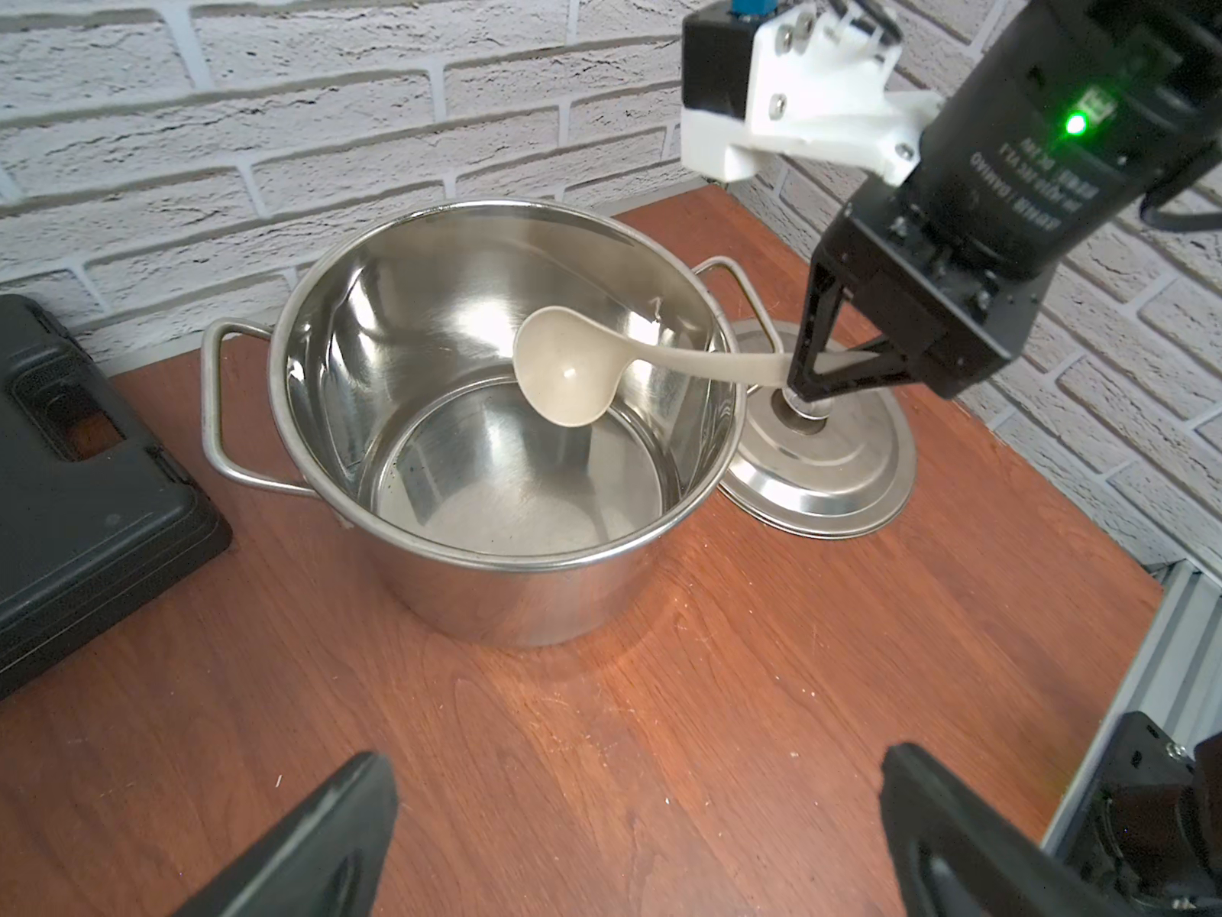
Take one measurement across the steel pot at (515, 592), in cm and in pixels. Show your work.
Actual size ≈ 25.4 cm
Edges: (322, 258), (668, 533)
Size in pixels = √((668 - 322)² + (533 - 258)²) = 442 px
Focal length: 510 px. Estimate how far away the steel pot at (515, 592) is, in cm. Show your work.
Distance = focal length · actual size / size in pixels = 510 · 25.4 / 442 = 29.3 cm
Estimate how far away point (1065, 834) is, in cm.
38.2
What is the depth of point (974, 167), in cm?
15.3
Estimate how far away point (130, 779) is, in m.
0.299
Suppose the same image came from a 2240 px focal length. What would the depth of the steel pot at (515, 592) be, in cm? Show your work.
Distance = focal length · actual size / size in pixels = 2240 · 25.4 / 442 = 128.7 cm
